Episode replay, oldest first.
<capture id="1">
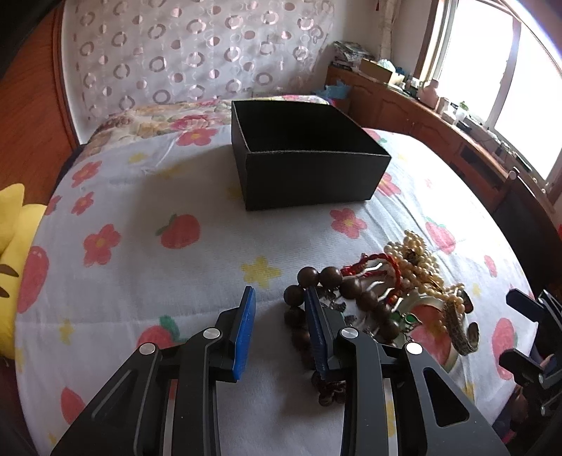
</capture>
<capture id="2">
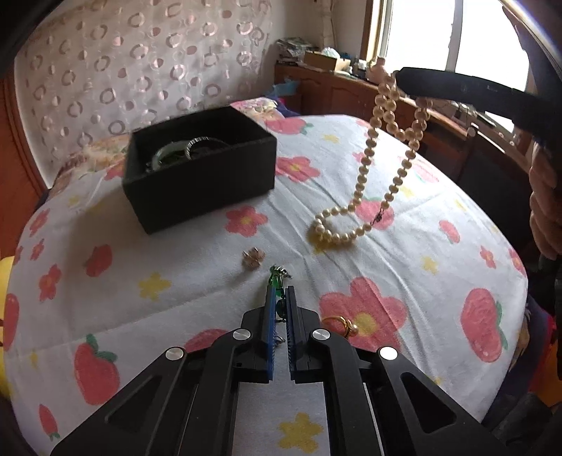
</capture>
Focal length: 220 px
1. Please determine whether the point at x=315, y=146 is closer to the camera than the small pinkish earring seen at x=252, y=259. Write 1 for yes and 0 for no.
0
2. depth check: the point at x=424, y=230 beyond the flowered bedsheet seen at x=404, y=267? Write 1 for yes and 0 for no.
1
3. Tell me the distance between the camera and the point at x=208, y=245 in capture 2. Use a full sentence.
The point at x=208, y=245 in capture 2 appears at a camera distance of 16.2 cm.
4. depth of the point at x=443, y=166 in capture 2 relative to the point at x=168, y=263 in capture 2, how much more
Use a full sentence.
The distance from the camera to the point at x=443, y=166 in capture 2 exceeds that to the point at x=168, y=263 in capture 2 by 81.2 cm.
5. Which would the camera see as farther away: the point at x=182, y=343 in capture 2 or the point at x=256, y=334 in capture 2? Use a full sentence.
Of the point at x=182, y=343 in capture 2 and the point at x=256, y=334 in capture 2, the more distant from the viewpoint is the point at x=182, y=343 in capture 2.
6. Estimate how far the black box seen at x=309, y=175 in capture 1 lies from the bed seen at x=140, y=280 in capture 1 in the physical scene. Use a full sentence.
The bed seen at x=140, y=280 in capture 1 and the black box seen at x=309, y=175 in capture 1 sit about 14.8 cm from each other.
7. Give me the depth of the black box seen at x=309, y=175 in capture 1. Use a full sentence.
The black box seen at x=309, y=175 in capture 1 sits 16.0 cm from the camera.
